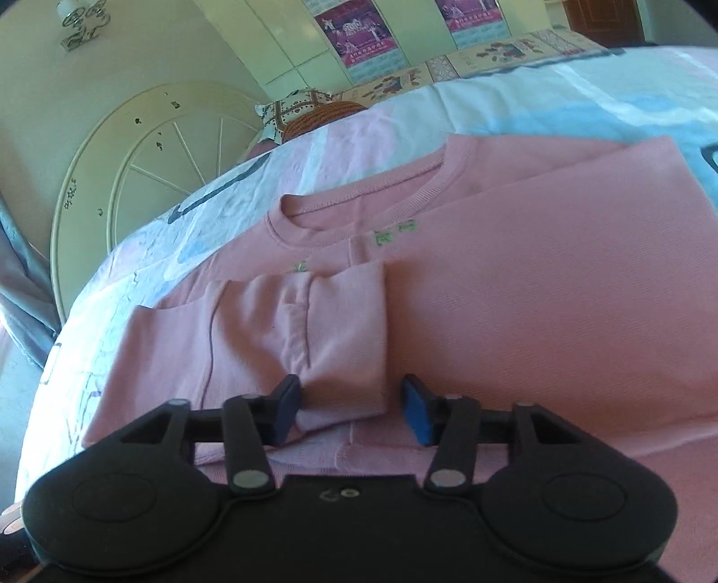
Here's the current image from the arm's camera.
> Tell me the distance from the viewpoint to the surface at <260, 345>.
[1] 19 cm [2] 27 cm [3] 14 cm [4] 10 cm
[1] 19 cm
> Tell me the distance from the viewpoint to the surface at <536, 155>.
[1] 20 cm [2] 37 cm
[1] 20 cm
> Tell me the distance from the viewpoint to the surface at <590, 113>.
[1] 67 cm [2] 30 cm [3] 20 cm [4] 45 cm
[3] 20 cm
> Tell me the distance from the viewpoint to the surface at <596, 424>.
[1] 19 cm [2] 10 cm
[2] 10 cm
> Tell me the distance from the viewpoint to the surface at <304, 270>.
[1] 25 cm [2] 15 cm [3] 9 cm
[1] 25 cm
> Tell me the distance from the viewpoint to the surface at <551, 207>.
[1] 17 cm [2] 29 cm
[1] 17 cm
